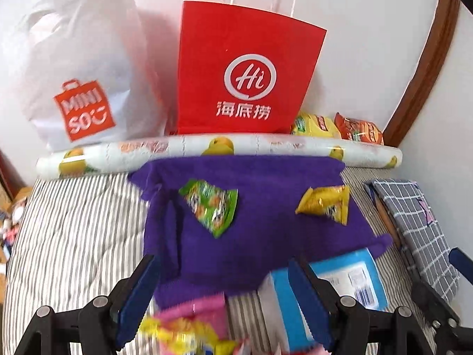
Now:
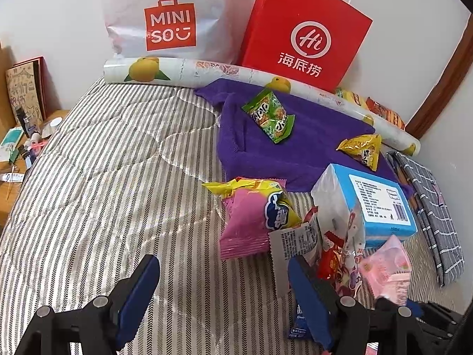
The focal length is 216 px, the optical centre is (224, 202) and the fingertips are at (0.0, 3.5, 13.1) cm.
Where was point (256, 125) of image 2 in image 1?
[194, 216]
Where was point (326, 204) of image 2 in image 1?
[270, 314]
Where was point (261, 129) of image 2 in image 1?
[199, 223]
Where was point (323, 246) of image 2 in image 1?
out of view
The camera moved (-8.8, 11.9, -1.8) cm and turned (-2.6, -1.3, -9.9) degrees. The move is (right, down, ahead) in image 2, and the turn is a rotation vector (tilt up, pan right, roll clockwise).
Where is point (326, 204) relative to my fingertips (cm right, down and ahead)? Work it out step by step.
Match in image 1: (270, 314)
Lens distortion: too large to triangulate
Depth by eye ~ 23.6 cm
Right of the camera ~ 12.2 cm
Down from the camera ~ 0.3 cm
From the fingertips = (right, down, depth) - fingertips = (12.2, 0.3, 23.6) - (0.0, 3.5, 13.1) = (12.2, -3.2, 10.5) cm
Between the fingers? no
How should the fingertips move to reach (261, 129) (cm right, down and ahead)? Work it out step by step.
Match in image 1: (199, 223)
Lens distortion: small
With the camera's turn undone = (199, 223) rotated by (2.6, 1.3, 9.9) degrees = (202, 209)
Disparity in y = 209 - 129 = 80 px
Pixels from centre = 209 - 202 = 7 px
Depth = (focal length * move down - pixels from centre * move ahead) / disparity = (216 * 11.9 - 7 * (-1.8)) / 80 = (2570.4 - (-12.6)) / 80 = 2583 / 80 = 32.3 cm
Right of the camera ~ 5.9 cm
Down from the camera ~ -11.3 cm
From the fingertips = (right, down, depth) - fingertips = (5.9, -11.3, 32.3) - (0.0, 3.5, 13.1) = (5.9, -14.8, 19.2) cm
Between the fingers? no
